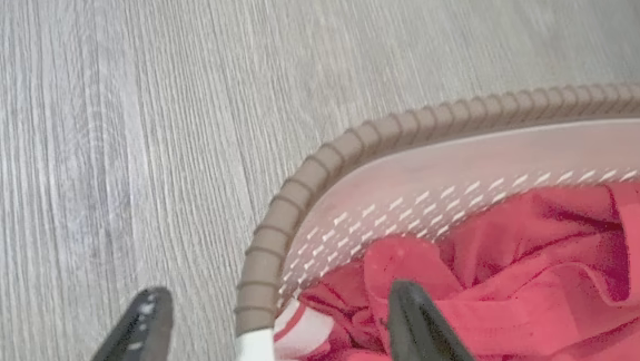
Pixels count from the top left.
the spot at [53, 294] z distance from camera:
26.4cm.
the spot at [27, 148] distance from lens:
28.9cm.
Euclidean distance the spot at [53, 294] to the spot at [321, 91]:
20.2cm.
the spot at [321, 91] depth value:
36.2cm.
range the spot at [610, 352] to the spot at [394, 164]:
15.8cm.
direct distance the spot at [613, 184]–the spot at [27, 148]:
29.7cm.
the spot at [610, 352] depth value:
26.3cm.
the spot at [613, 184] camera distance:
25.7cm.
